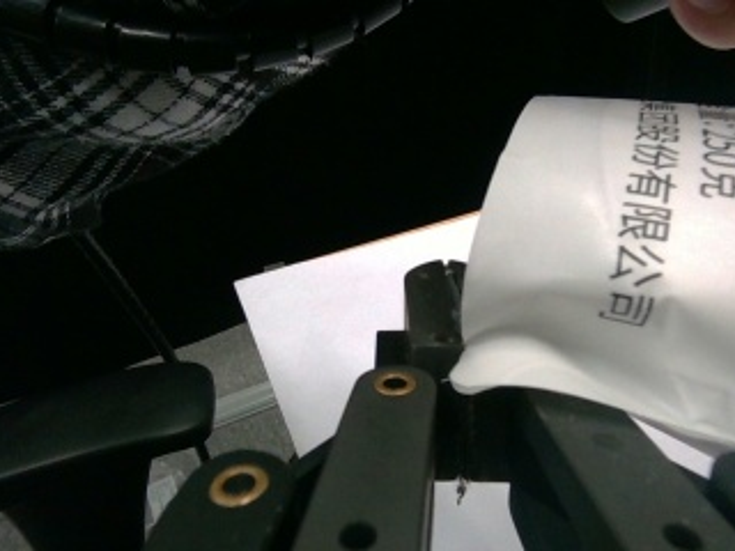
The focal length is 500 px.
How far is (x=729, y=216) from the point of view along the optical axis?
68 millimetres

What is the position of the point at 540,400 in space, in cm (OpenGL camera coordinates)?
(2.5, -1.8, -7.1)

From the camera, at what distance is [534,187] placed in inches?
2.98

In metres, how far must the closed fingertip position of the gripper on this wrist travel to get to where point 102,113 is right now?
0.128

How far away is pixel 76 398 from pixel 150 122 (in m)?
0.311

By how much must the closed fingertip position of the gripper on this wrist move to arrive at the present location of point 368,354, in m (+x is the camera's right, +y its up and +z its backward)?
(-0.016, -0.045, -0.211)

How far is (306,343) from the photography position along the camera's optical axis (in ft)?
1.129

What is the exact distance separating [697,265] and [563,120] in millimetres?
32

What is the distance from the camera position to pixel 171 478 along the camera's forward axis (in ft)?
3.679

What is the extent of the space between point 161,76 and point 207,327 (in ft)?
3.230

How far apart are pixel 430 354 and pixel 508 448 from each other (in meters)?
0.020

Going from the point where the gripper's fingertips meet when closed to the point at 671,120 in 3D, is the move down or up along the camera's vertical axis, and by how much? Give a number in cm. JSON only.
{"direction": "up", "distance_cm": 3.2}

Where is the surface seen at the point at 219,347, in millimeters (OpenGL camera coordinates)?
(-375, -185, -1305)

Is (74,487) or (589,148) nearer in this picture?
(589,148)

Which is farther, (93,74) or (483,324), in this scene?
(93,74)

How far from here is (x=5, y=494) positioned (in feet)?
1.159

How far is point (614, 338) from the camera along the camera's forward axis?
70 mm

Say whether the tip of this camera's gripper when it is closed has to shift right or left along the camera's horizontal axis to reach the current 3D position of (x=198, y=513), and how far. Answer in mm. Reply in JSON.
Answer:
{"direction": "left", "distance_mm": 35}

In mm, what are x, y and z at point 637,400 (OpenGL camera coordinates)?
(39, -18, -69)

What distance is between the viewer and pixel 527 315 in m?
0.075

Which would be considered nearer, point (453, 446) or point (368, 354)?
point (453, 446)

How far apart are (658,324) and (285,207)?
92.2cm

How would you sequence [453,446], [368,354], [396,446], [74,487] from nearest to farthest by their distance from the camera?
[396,446], [453,446], [368,354], [74,487]

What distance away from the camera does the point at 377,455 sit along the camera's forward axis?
60 mm

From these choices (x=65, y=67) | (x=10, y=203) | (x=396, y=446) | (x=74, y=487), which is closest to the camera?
(x=396, y=446)

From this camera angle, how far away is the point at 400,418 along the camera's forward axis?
0.066 meters

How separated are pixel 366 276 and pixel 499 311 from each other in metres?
0.337
